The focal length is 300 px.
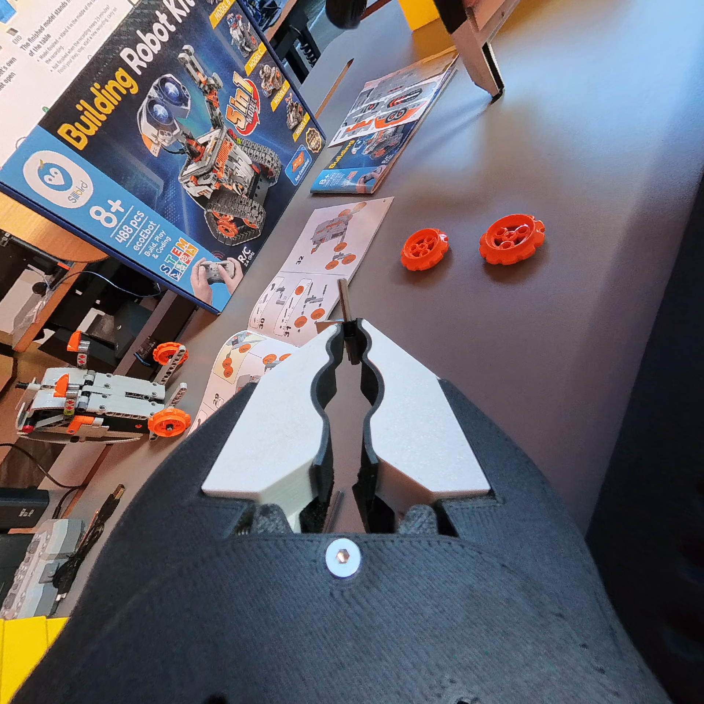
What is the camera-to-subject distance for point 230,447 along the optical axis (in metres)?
0.074

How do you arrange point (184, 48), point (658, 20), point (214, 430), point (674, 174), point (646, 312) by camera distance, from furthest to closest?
point (184, 48), point (658, 20), point (674, 174), point (646, 312), point (214, 430)

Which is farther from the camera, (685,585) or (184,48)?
(184,48)

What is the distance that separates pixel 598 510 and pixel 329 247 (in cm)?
30.8

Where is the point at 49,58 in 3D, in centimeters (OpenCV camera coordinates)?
(-34.7, -33.7, 33.8)

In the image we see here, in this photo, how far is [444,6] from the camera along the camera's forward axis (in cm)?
23.5

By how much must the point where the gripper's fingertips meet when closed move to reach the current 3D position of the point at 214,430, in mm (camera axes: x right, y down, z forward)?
(-36, 35, -74)

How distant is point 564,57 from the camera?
261mm

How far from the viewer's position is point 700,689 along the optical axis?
0.089 metres

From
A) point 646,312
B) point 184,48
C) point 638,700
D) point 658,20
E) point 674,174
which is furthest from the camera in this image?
point 184,48

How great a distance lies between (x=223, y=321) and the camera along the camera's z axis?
399 mm

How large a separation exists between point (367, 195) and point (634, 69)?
0.228 metres

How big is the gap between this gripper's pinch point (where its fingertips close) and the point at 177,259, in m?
0.309

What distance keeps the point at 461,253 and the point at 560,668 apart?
0.235 m

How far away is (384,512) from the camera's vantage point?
0.181 metres

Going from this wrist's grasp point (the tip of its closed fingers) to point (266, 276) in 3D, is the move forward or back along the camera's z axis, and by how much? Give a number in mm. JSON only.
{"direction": "forward", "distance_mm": 237}

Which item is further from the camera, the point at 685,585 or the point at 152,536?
the point at 685,585

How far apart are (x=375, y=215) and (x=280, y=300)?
0.138 meters

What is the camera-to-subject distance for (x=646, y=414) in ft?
0.409

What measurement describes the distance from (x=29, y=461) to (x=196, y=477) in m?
4.309

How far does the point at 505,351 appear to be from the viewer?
0.183m

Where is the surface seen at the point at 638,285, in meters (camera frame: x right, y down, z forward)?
(0.155, -0.036, 0.160)

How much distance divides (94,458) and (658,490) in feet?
1.987

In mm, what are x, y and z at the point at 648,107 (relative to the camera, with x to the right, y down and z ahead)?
(199, -164, 199)

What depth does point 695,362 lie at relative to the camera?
12.0 centimetres

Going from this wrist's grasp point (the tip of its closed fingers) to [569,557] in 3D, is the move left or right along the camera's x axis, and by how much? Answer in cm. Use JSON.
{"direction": "right", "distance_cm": 4.0}

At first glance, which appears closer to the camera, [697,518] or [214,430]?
[214,430]
